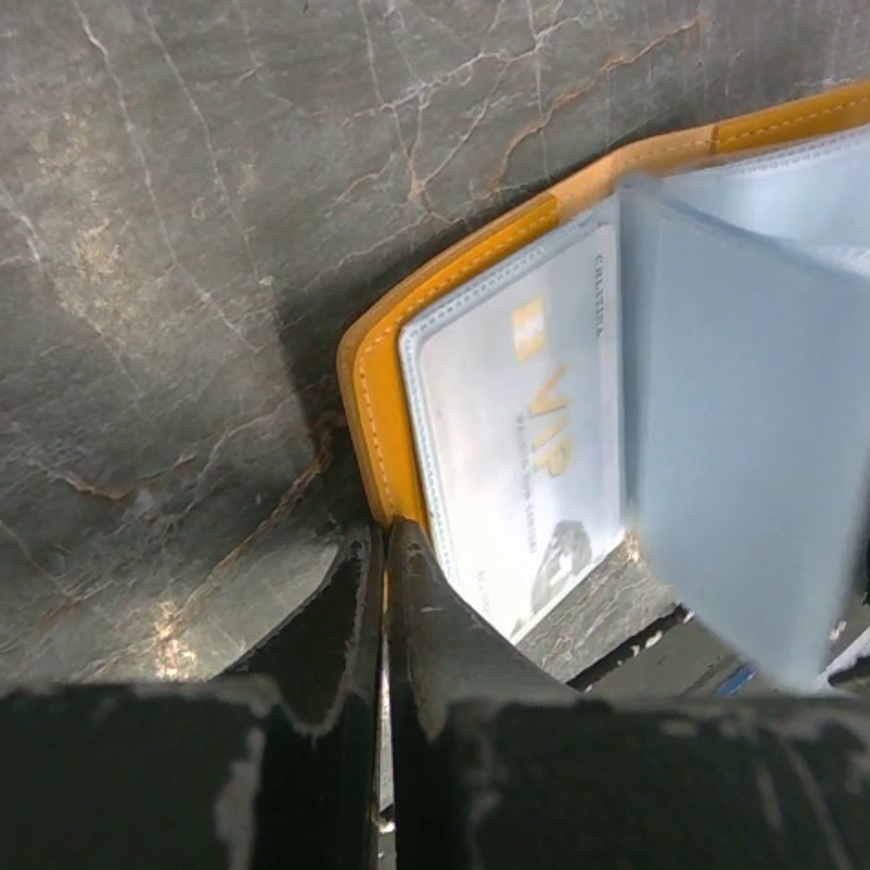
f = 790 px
1. What's the forward offset of the silver-white VIP card from the fingertips along the tool axis in cm? Use a full sentence.
The approach-axis offset between the TCP and the silver-white VIP card is 2.4 centimetres.
2. sideways offset the silver-white VIP card vs gripper
In cm, please. Use a full sentence.
Measured left/right from the fingertips, the silver-white VIP card sits 2.3 centimetres to the right.
